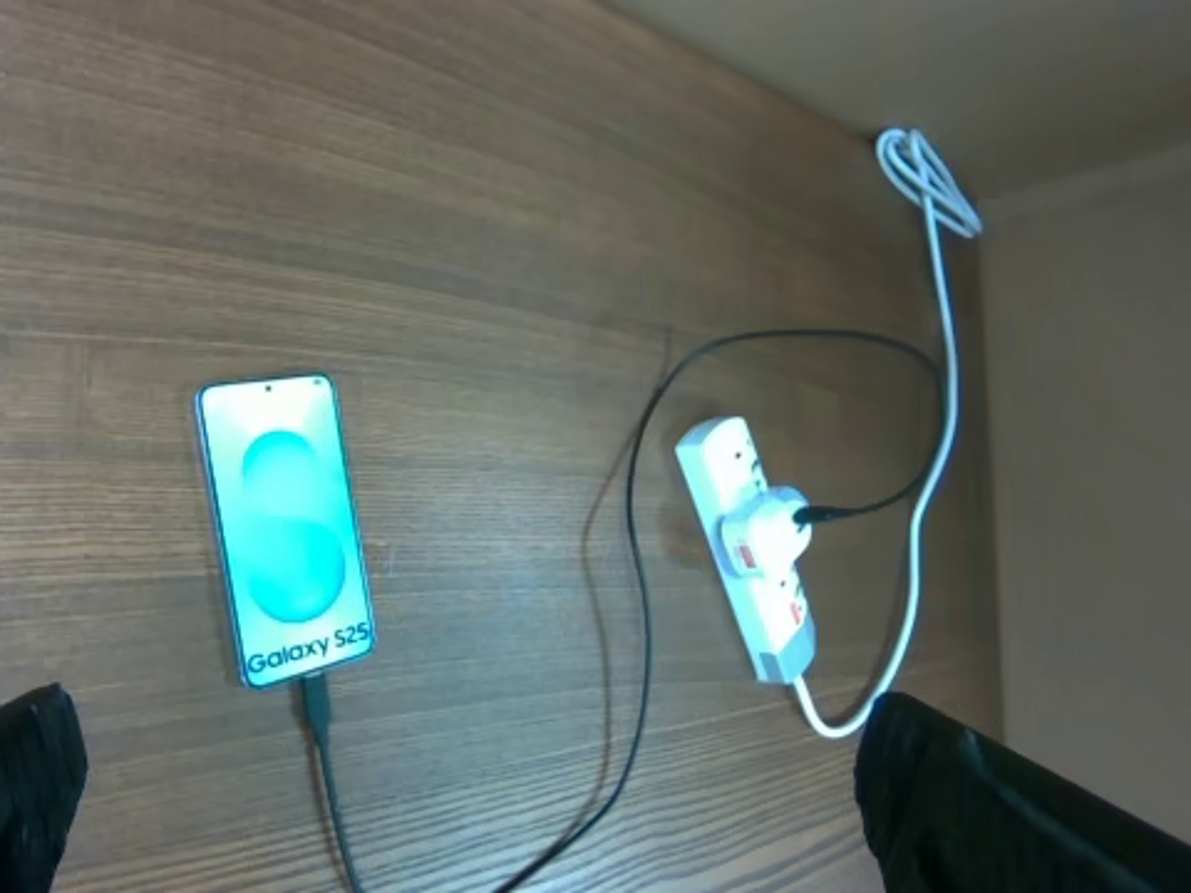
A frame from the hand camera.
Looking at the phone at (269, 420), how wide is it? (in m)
For the phone at (269, 420), the width is 0.066 m.
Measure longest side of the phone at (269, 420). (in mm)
The estimated length of the phone at (269, 420) is 142 mm.
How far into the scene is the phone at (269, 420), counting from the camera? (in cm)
From where the picture was taken, the phone at (269, 420) is about 38.4 cm away.
